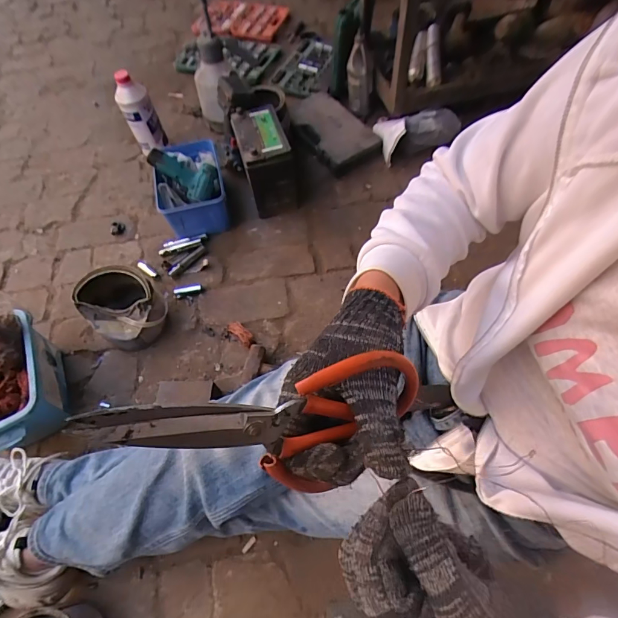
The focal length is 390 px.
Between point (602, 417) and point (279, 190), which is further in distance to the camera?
point (279, 190)

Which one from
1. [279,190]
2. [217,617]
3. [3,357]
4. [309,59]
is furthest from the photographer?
[309,59]

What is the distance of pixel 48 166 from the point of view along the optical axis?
1.110 metres

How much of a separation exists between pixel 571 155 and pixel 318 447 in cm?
23.3

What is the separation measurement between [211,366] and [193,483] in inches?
15.95

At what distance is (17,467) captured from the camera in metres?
0.648

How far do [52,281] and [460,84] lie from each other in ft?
4.205

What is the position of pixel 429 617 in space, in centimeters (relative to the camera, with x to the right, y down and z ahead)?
(6.0, 15.4, 19.3)

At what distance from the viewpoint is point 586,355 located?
0.816 feet

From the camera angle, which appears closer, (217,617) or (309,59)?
(217,617)

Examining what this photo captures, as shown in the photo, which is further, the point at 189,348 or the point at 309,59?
the point at 309,59

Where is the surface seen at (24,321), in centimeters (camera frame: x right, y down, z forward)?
(-57.6, 2.6, 78.2)

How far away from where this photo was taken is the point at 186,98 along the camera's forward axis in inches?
45.42

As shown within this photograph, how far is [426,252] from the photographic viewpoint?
0.317 meters

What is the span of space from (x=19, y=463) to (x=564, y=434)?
792 mm

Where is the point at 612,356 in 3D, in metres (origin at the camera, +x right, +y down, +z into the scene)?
(0.185, 0.029, 0.236)

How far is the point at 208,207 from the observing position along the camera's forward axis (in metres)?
0.950

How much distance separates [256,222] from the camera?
41.21 inches

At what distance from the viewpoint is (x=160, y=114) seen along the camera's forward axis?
107.1 cm

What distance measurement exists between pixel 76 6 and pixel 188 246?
0.970 metres

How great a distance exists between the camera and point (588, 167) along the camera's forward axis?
0.223 m

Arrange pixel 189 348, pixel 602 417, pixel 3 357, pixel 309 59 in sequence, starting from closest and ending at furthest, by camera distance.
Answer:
pixel 602 417
pixel 3 357
pixel 189 348
pixel 309 59

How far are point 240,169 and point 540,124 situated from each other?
36.32 inches
